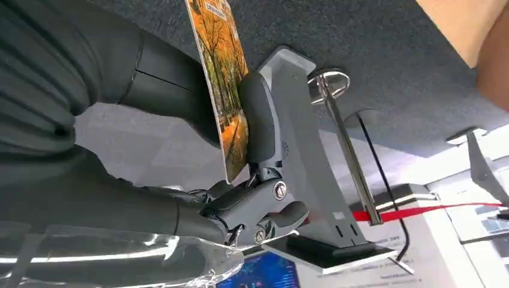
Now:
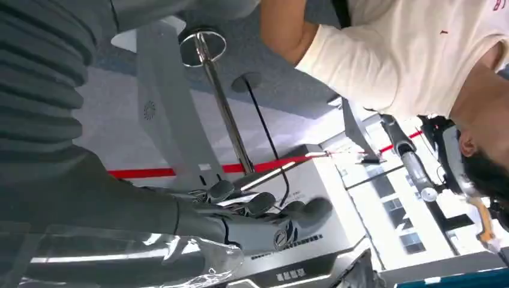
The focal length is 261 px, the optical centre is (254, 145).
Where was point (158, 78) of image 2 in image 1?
[292, 119]
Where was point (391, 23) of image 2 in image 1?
out of view
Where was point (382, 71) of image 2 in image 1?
out of view
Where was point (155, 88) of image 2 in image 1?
[289, 129]
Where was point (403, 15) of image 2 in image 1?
out of view
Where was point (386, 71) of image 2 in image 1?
out of view
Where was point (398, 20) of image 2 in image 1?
out of view
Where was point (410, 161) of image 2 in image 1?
out of view
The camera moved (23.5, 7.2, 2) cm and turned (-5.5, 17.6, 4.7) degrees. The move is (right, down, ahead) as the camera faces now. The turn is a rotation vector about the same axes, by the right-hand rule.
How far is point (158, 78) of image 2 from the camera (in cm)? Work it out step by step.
In image 1: (292, 119)
Lens distortion: small
Corrected for the turn = (292, 119) rotated by (5.5, -17.6, -4.7) degrees = (208, 93)
Disparity in x = 208 - 158 = 50 px
Pixels from centre = 208 - 254 = -46 px
Depth = (focal length · move right - pixels from centre · move ahead) / disparity = (261 · 23.5 - (-46) · 2) / 50 = (6133.5 - (-92)) / 50 = 6225.5 / 50 = 124.5 cm
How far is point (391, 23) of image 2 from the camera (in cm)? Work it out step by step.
In image 1: out of view, so can't triangulate
Depth ≈ 55.7 cm
